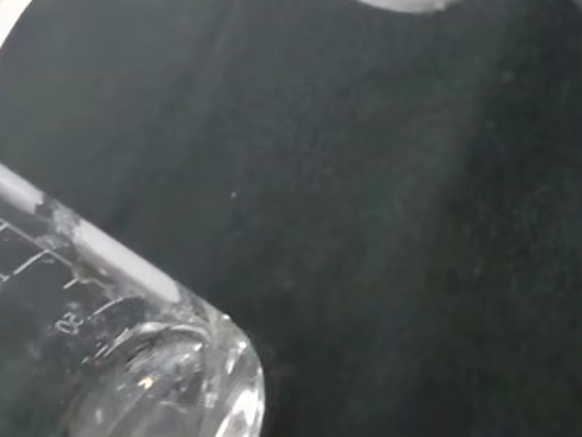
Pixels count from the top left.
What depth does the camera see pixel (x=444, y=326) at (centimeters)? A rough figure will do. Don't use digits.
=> sixteen centimetres
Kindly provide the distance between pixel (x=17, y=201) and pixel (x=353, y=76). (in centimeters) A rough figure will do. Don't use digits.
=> nine centimetres
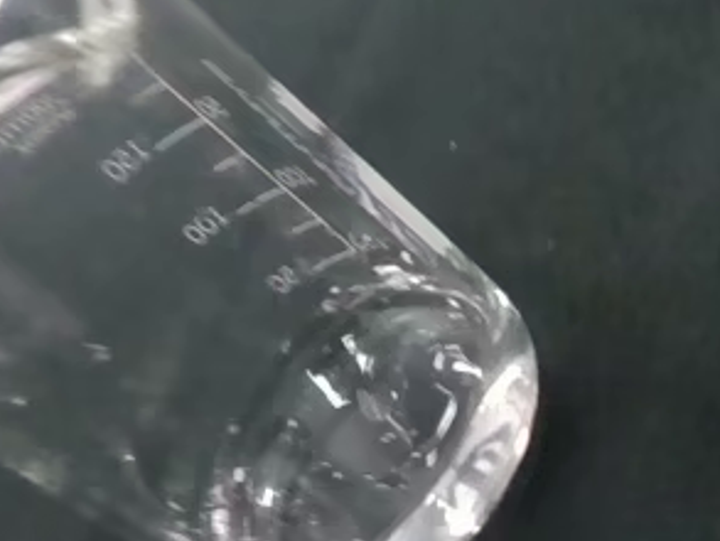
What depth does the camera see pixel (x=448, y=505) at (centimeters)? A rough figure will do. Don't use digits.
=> twenty-two centimetres
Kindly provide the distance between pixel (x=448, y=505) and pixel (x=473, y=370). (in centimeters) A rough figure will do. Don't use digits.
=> two centimetres
